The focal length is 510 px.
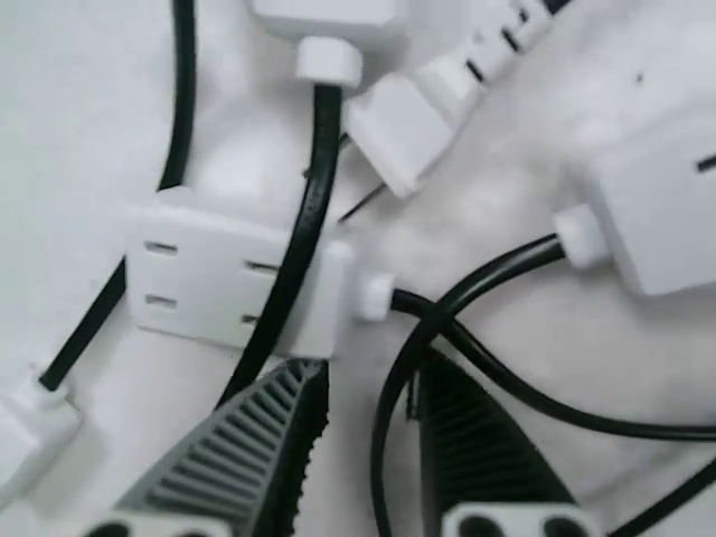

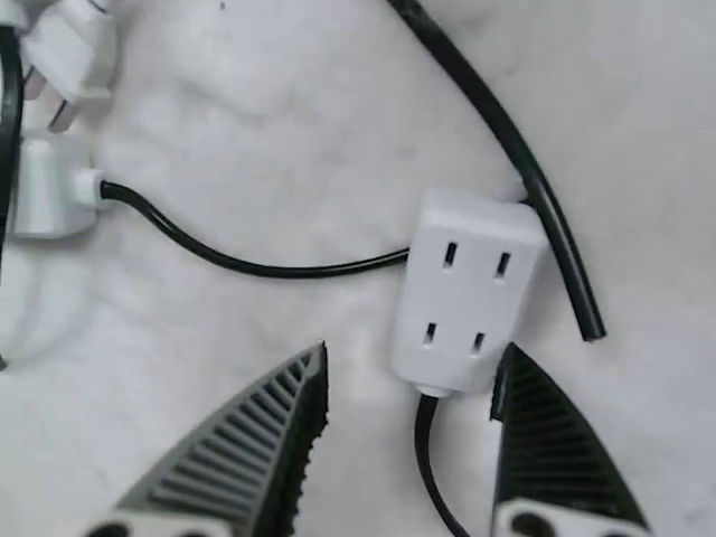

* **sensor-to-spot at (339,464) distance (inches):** 6.6
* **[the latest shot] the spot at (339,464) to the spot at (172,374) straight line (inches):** 2.5
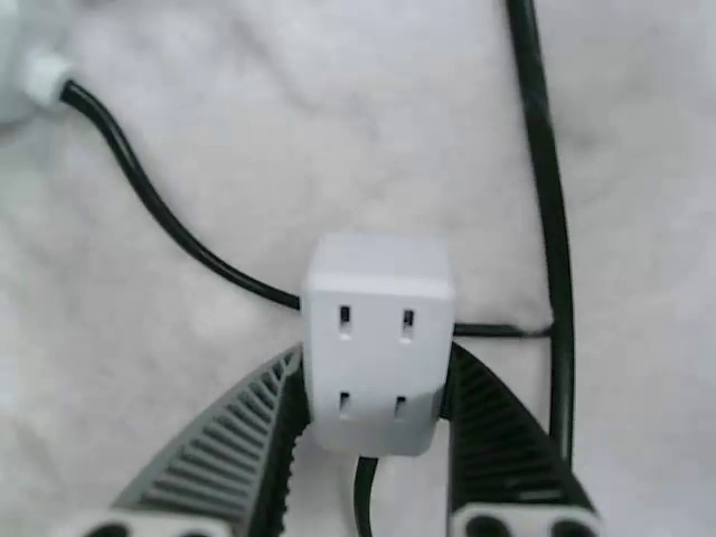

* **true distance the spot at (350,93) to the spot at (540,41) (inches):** 1.5
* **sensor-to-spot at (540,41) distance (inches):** 3.9
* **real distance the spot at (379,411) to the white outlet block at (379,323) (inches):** 0.8
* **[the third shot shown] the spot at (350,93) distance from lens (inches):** 4.0
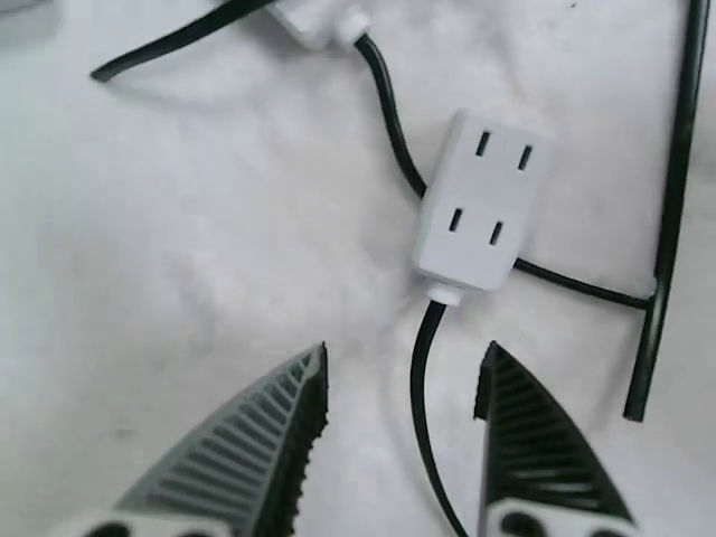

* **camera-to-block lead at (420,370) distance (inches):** 6.5
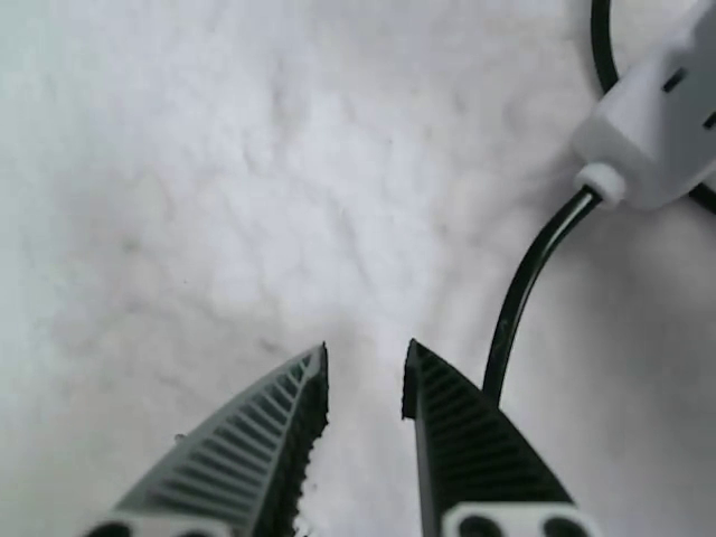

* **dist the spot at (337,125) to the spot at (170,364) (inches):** 3.4
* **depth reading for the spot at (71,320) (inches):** 6.3
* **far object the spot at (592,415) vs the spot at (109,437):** spot at (109,437)
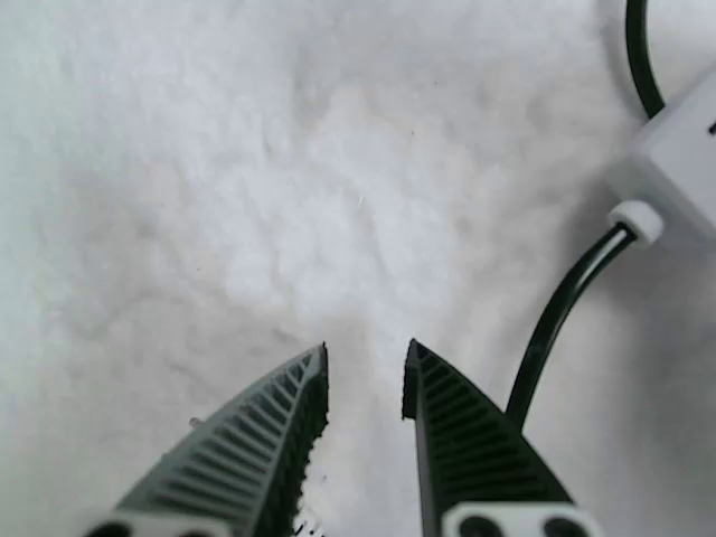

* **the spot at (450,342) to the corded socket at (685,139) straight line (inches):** 2.8
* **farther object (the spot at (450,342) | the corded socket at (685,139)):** spot at (450,342)
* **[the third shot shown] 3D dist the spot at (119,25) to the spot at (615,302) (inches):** 4.8
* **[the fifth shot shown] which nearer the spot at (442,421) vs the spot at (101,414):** spot at (442,421)
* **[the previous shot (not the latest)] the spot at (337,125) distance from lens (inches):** 5.5
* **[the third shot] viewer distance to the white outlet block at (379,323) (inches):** 3.8
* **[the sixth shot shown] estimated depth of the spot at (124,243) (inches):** 6.1
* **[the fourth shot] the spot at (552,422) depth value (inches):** 4.0
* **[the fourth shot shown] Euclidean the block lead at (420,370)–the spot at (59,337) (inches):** 5.2
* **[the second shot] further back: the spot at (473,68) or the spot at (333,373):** spot at (333,373)
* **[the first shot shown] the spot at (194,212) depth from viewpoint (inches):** 4.0
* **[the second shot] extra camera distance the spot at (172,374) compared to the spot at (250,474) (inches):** 3.1
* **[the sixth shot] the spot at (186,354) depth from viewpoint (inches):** 6.0
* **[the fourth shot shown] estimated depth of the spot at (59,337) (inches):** 7.5
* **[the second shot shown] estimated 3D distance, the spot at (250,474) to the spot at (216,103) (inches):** 3.6
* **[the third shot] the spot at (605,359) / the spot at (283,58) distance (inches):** 4.0
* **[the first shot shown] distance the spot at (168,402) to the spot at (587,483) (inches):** 4.1
